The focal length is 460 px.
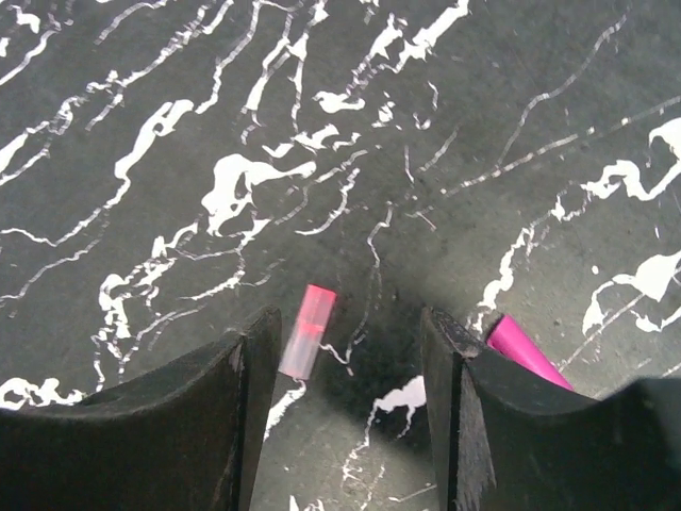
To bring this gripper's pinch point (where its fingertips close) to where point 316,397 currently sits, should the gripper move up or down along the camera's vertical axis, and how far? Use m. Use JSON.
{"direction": "down", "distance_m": 0.042}

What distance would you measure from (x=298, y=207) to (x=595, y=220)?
0.129 meters

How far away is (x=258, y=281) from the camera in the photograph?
21.2cm

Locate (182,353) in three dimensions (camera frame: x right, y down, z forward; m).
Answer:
(-0.072, 0.045, 0.215)

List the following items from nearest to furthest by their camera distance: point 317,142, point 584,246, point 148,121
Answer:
point 584,246 → point 317,142 → point 148,121

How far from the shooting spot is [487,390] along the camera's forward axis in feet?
0.249

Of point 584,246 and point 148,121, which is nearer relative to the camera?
point 584,246

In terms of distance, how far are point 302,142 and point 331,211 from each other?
3.7 centimetres

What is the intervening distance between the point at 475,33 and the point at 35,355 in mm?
259

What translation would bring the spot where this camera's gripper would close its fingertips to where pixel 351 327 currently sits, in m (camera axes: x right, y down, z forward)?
(0.003, 0.012, 0.050)

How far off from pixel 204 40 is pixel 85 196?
0.099 metres

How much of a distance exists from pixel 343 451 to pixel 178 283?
107 millimetres

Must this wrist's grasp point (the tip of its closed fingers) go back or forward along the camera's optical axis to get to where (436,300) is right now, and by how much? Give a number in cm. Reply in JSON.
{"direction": "forward", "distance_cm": 4.5}

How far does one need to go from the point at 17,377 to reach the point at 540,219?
0.255 m

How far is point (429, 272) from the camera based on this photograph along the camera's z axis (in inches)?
7.74

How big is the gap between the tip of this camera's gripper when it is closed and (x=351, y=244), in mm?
62

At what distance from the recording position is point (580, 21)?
0.200m

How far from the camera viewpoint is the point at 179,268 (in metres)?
0.222

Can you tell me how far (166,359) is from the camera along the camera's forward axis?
0.216 metres

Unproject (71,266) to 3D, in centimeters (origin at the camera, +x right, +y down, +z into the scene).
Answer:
(-13.2, 0.6, 23.5)

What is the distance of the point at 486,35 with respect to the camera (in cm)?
20.9

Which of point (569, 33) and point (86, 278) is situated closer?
point (569, 33)

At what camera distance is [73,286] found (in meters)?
0.233

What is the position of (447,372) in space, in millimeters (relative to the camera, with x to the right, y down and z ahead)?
(22, 24, 92)

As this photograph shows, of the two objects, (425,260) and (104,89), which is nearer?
(425,260)

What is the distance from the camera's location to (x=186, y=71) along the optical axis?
0.240m

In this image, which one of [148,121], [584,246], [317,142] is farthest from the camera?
[148,121]
